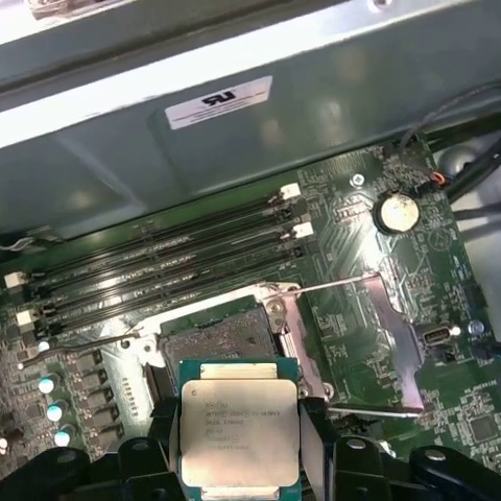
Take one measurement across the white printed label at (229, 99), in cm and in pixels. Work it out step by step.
True size ~ 3.0 cm
Endpoints: (168, 119), (270, 86)
Size in the image = sqrt((270 - 168)**2 + (119 - 86)**2) = 107 px
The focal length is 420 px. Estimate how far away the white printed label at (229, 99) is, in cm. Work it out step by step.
Depth = focal length * true size / size in the image = 420 * 3.0 / 107 = 11.8 cm
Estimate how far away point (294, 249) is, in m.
0.213
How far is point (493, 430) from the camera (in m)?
0.218
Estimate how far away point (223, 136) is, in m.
0.146
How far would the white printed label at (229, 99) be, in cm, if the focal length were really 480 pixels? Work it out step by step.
Depth = focal length * true size / size in the image = 480 * 3.0 / 107 = 13.5 cm
